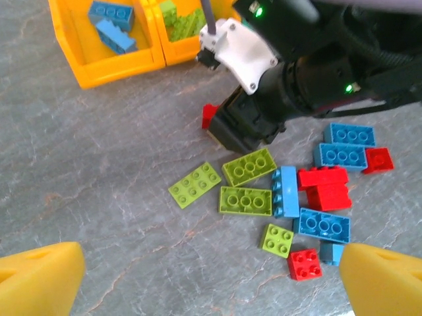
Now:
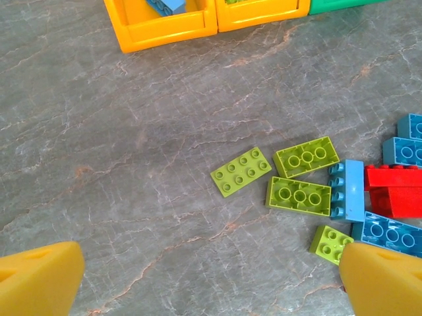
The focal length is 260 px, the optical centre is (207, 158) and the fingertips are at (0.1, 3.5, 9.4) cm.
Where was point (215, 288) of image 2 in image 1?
[180, 290]
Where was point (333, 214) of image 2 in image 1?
[275, 214]
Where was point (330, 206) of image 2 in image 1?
[271, 207]
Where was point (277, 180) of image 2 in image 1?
[226, 189]
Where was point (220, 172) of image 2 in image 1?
[176, 187]
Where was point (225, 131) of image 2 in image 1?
[179, 150]
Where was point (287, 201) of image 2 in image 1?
[236, 207]
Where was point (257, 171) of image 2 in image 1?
[208, 183]
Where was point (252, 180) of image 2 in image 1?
[204, 191]
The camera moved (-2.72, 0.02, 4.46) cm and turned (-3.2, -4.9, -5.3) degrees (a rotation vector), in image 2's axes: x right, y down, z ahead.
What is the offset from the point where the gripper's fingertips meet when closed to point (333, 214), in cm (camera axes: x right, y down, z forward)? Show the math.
Match in image 1: (275, 214)
Lens distortion: small
Corrected for the turn = (275, 214) rotated by (3.2, 4.9, 5.3) degrees = (293, 207)
Shift in x = 293 − 333 = -40 px
Pixels from centre = 293 − 207 = 86 px
Depth = (focal length × move right − pixels from centre × move ahead) / shift = (260 × (-2.72) − 86 × 4.46) / (-40) = (-707.2 − 383.56) / (-40) = -1090.76 / (-40) = 27.3 cm
Right of the camera = (x − centre x) × depth / focal length = (333 − 207) × 27.3 / 260 = 13.2 cm
Down from the camera = (y − centre y) × depth / focal length = (214 − 158) × 27.3 / 260 = 5.9 cm
From the fingertips = (right, down, depth) − fingertips = (13.2, 5.9, 27.3) − (0.1, 3.5, 9.4) = (13.1, 2.4, 17.9) cm
Is that point where the fingertips would close? no
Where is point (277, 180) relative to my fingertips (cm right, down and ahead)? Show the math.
Match in image 1: (226, 189)
Lens distortion: small
Corrected for the turn = (226, 189) rotated by (3.2, 4.9, 5.3) degrees = (246, 177)
Shift in x = 246 − 277 = -31 px
Pixels from centre = 246 − 207 = 39 px
Depth = (focal length × move right − pixels from centre × move ahead) / shift = (260 × (-2.72) − 39 × 4.46) / (-31) = (-707.2 − 173.94) / (-31) = -881.14 / (-31) = 28.4 cm
Right of the camera = (x − centre x) × depth / focal length = (277 − 207) × 28.4 / 260 = 7.6 cm
Down from the camera = (y − centre y) × depth / focal length = (180 − 158) × 28.4 / 260 = 2.4 cm
From the fingertips = (right, down, depth) − fingertips = (7.6, 2.4, 28.4) − (0.1, 3.5, 9.4) = (7.5, -1.1, 19.0) cm
Is that point where the fingertips would close? no
